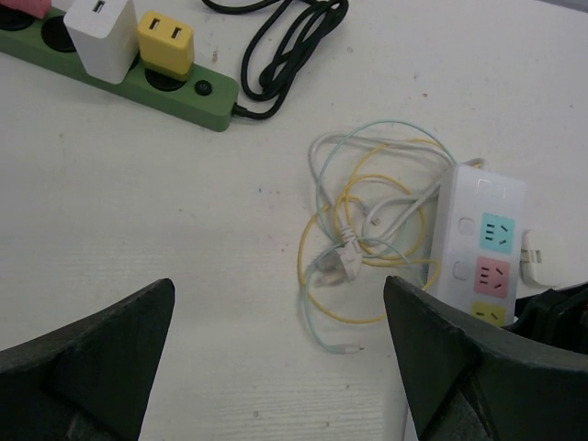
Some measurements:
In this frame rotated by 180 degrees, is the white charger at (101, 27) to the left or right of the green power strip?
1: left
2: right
2

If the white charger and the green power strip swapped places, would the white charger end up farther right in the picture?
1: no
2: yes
2

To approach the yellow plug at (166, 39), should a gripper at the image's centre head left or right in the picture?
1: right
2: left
2

